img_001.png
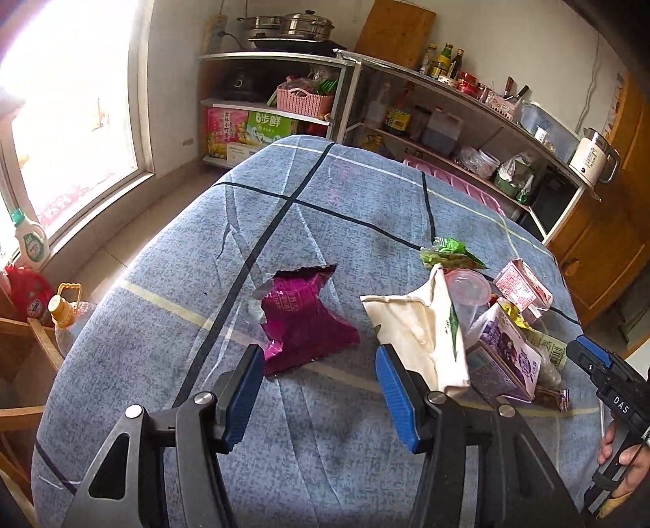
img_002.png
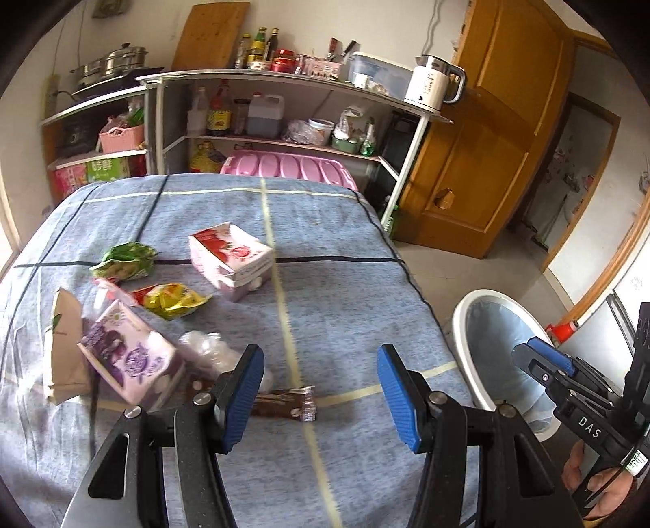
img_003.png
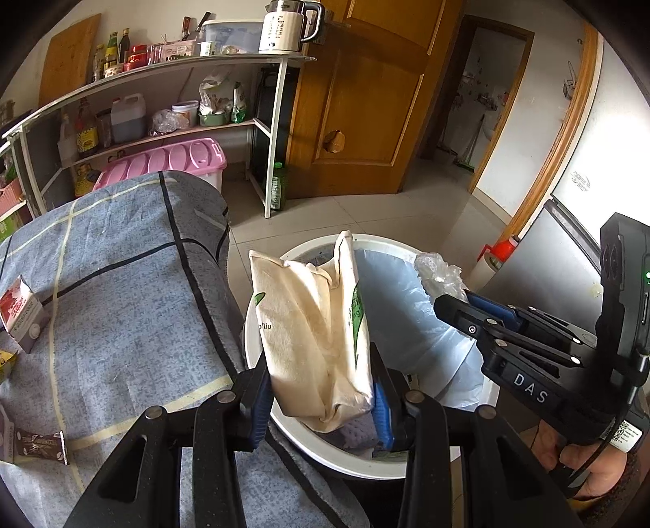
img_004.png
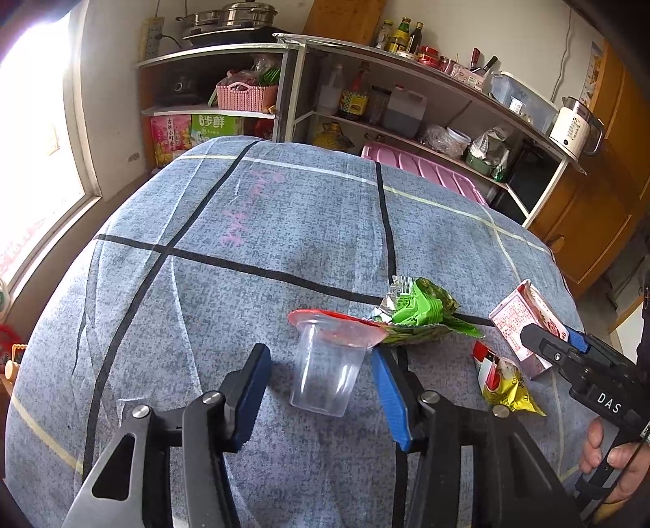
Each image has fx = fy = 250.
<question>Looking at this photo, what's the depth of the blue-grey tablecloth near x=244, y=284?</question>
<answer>5.8 inches</answer>
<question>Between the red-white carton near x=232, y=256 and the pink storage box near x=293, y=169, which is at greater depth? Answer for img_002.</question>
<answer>The pink storage box</answer>
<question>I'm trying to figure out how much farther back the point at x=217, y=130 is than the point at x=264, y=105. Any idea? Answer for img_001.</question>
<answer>6.2 inches</answer>
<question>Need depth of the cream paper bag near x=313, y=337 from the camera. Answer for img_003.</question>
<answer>4.0 inches</answer>
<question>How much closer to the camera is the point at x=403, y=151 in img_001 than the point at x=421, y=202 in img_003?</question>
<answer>18.8 inches</answer>
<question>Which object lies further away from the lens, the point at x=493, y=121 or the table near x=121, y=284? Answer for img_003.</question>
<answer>The point at x=493, y=121</answer>
